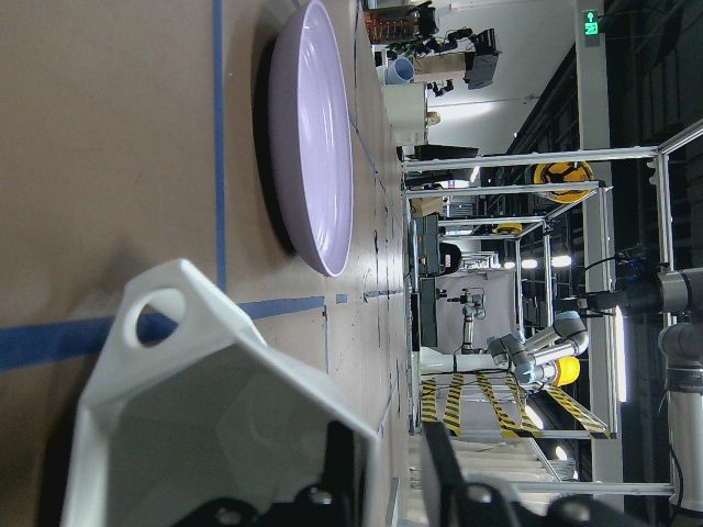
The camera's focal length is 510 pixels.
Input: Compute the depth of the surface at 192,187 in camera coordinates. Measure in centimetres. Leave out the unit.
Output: 21.4
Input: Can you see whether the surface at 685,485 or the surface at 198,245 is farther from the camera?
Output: surface at 685,485
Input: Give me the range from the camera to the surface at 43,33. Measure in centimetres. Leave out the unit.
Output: 13.2
